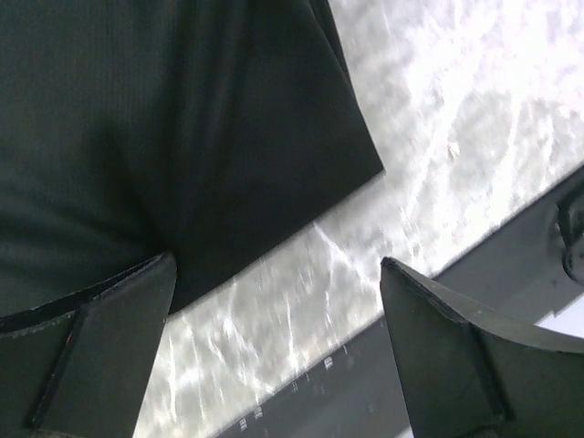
Any idea how far pixel (31, 337) is from the black cloth at (182, 137)? Give it in m. Just the number.

0.079

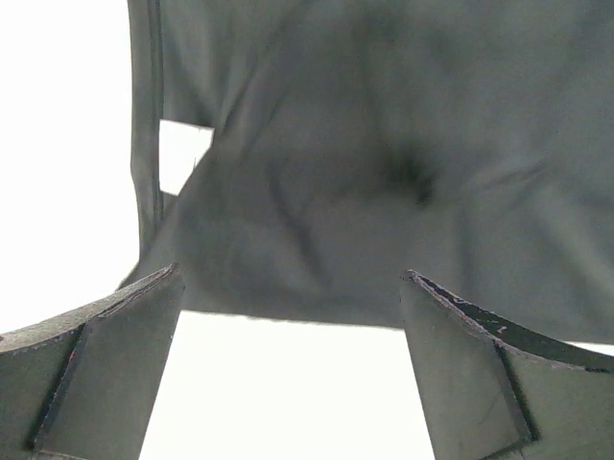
Any idea how far the black cloth at (384, 172) is from pixel (71, 216)? Give it in m. Just the number.

0.168

